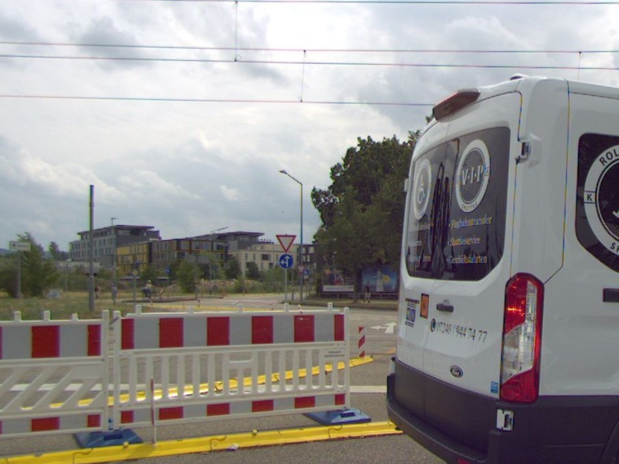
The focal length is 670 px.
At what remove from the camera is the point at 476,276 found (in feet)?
10.9

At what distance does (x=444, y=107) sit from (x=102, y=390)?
5.44 meters

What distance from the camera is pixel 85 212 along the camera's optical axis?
78.0ft

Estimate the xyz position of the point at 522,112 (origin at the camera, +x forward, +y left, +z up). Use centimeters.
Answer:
(327, -105, 58)

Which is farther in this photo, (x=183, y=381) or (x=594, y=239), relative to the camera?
(x=183, y=381)

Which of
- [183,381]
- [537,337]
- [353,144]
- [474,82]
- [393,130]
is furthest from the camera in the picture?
[353,144]

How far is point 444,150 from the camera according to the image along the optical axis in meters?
3.63

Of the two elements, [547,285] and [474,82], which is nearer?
[547,285]

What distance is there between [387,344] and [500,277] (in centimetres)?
106

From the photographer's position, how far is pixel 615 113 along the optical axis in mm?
3374

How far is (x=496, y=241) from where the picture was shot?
3.20 m

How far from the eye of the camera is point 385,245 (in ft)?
14.6

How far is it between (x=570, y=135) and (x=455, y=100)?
629mm

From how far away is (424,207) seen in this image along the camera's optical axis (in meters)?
3.76

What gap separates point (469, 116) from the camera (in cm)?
336

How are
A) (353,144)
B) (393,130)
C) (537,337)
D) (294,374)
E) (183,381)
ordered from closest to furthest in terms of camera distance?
(537,337) → (393,130) → (183,381) → (294,374) → (353,144)

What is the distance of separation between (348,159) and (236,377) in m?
60.6

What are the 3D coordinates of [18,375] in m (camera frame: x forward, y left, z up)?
(8.84, 3.42, -1.68)

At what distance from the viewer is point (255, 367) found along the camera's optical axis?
9.03 meters

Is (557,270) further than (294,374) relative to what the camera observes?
No

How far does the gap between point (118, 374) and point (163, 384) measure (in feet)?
3.84

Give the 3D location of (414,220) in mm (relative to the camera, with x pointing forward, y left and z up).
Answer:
(3906, -611, 71)

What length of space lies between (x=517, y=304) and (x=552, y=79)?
1.12 meters
